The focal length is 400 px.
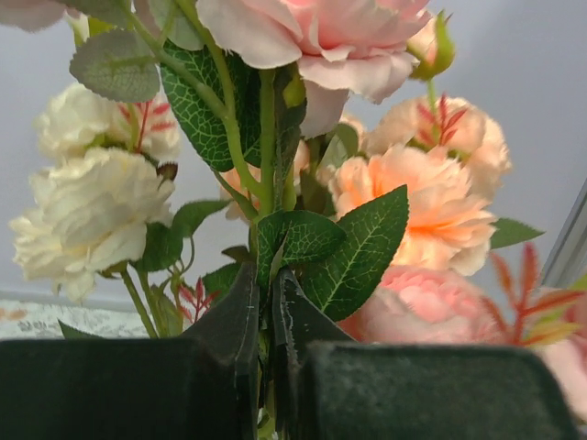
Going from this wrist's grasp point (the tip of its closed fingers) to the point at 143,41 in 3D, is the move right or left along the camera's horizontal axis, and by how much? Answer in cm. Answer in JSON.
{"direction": "left", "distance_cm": 2.7}

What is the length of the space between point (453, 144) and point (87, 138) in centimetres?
18.2

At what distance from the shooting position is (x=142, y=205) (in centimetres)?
17.2

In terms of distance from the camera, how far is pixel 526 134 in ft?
1.865

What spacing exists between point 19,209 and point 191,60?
2.189ft

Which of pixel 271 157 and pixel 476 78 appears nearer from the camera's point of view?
pixel 271 157

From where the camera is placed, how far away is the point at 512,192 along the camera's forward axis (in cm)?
61.0

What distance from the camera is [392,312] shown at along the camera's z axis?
12.8 centimetres

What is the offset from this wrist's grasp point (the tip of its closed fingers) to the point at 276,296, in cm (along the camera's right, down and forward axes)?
(0.5, 0.1, -4.0)

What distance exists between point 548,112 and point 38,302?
0.855m

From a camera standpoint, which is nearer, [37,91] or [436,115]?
[436,115]

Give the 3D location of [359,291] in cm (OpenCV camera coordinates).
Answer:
(2.1, 2.4, 13.1)

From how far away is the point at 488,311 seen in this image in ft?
0.447

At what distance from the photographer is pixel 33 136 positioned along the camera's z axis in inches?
22.04

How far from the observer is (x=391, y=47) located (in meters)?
0.096

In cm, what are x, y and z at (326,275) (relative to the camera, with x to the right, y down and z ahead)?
(1.0, 1.8, 13.1)

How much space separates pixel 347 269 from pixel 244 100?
62mm

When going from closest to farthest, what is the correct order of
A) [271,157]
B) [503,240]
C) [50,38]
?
1. [271,157]
2. [503,240]
3. [50,38]

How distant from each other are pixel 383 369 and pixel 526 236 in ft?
0.656

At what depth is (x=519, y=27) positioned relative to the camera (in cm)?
50.8

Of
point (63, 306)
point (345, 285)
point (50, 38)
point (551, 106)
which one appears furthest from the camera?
point (63, 306)

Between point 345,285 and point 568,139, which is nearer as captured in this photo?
point 345,285

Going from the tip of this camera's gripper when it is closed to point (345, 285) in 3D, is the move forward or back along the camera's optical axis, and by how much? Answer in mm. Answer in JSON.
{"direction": "back", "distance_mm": 19}

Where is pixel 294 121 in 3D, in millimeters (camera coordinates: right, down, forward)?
(0, -25, 102)

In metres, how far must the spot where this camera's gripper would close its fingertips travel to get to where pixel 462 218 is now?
0.087

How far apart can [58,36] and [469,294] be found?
0.580m

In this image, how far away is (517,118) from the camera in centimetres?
55.9
